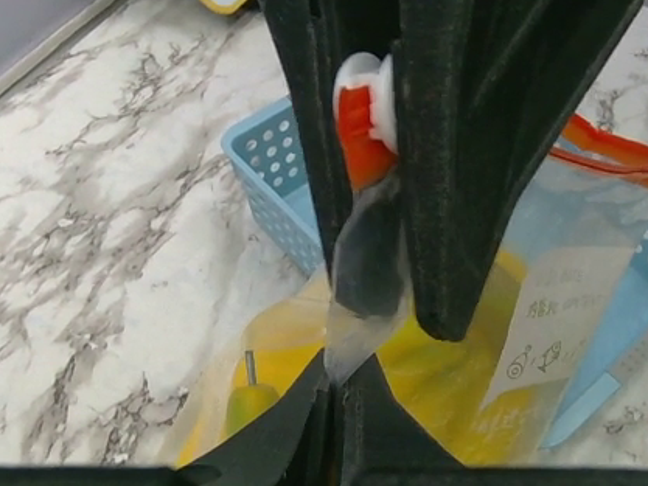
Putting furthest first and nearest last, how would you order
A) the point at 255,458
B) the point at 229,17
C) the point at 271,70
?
the point at 229,17 → the point at 271,70 → the point at 255,458

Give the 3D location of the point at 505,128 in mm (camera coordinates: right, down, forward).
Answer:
(32, -20, 105)

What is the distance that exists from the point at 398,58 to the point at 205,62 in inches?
21.94

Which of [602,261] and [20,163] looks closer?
[602,261]

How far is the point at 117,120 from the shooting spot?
567 mm

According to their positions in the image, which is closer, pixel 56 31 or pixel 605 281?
pixel 605 281

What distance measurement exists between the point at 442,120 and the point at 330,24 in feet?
0.08

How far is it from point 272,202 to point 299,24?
0.30m

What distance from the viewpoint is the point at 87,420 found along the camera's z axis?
40.0cm

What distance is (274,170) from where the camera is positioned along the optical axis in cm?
47.5

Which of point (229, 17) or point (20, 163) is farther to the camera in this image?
point (229, 17)

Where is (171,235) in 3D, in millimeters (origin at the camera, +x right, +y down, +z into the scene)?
(-118, -5, 488)

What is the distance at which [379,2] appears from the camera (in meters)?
0.10

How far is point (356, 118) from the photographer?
9.1 cm

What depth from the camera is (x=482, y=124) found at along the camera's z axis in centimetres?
9.7

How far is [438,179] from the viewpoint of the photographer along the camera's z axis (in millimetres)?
90

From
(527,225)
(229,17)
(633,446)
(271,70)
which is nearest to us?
(527,225)

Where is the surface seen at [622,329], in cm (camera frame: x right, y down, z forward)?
(21.2, 6.1, 41.3)

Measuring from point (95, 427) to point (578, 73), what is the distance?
1.237 ft

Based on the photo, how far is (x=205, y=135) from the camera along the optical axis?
55.0cm

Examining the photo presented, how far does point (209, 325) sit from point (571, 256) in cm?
29.9

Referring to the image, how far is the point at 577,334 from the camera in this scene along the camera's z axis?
20.9 centimetres

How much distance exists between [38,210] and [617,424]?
46.4 centimetres
